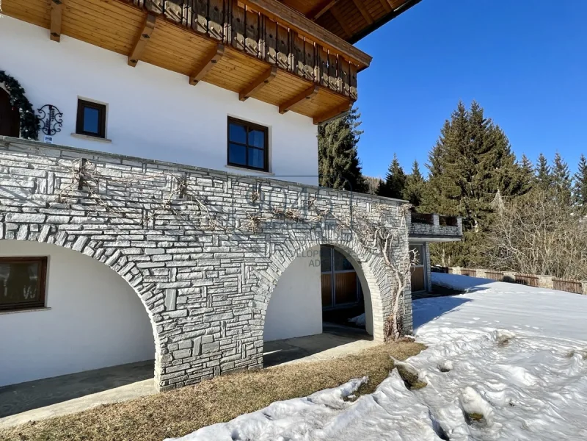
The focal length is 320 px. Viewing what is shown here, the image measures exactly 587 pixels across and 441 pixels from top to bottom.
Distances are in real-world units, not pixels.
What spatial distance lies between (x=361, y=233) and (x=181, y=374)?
4.24 metres

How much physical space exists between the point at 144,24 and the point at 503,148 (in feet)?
89.9

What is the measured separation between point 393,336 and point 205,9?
7320 mm

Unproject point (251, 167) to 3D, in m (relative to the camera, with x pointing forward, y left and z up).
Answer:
(7.42, 0.97, 1.21)

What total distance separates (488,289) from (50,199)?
52.7 feet

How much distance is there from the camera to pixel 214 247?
4.84 m

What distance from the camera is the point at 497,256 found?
20.7m

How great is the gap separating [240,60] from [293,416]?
598 centimetres

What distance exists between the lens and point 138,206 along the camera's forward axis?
13.8 feet

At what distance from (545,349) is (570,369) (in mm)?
1036

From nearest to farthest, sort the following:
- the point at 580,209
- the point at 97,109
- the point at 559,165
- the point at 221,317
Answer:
the point at 221,317, the point at 97,109, the point at 580,209, the point at 559,165

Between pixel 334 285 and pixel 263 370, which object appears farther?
pixel 334 285

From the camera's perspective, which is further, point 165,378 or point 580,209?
point 580,209

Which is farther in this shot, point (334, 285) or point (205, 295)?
point (334, 285)

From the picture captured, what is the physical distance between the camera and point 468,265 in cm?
2291

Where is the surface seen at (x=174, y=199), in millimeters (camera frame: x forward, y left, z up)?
(4520, 1669, 293)

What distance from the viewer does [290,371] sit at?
5.21 m

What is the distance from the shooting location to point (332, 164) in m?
19.9

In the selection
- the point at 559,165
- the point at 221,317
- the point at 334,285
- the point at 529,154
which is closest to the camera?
the point at 221,317

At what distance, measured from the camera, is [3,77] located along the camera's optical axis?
4781 mm

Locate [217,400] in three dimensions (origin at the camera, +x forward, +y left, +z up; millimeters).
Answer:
(4023, 947, -2245)

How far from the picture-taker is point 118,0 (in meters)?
4.71

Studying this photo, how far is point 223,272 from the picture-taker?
4.89 m
